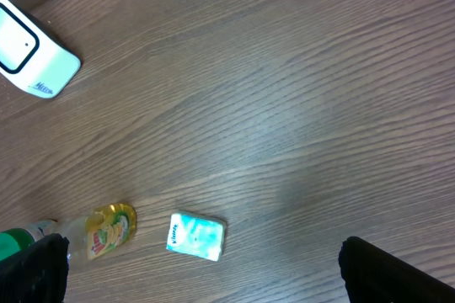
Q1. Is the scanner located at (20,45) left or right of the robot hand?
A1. Left

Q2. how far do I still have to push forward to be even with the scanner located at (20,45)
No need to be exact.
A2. 34 cm

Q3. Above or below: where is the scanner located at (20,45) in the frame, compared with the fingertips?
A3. Above

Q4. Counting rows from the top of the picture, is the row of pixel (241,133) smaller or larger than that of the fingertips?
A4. Smaller

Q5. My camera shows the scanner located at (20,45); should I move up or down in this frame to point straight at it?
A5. Up

